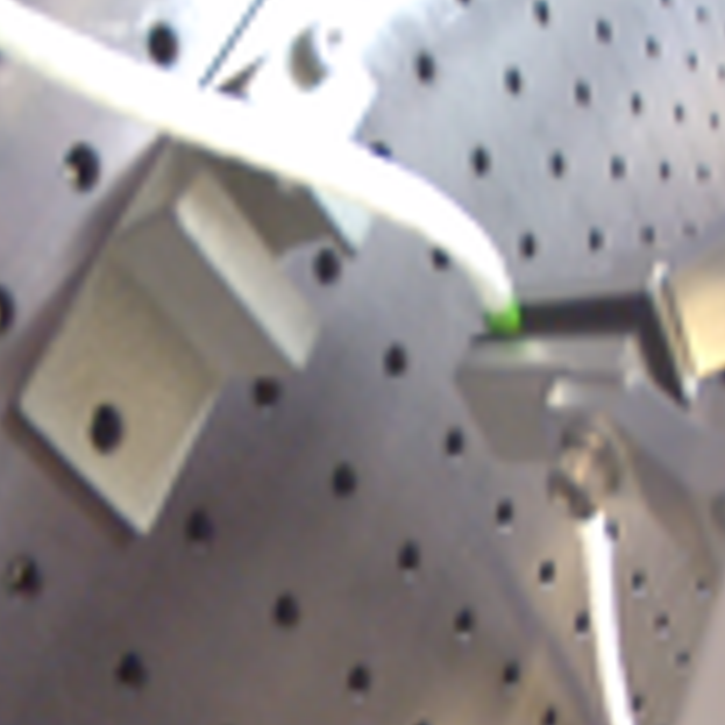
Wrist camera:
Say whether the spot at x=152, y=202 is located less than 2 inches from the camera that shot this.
no
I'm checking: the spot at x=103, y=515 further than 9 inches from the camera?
no
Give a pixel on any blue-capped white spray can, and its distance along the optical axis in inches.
I don't see any blue-capped white spray can in this image.
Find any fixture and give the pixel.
x=174, y=316
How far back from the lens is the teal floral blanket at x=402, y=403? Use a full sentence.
I'd need a view that shows the teal floral blanket, and this one doesn't.
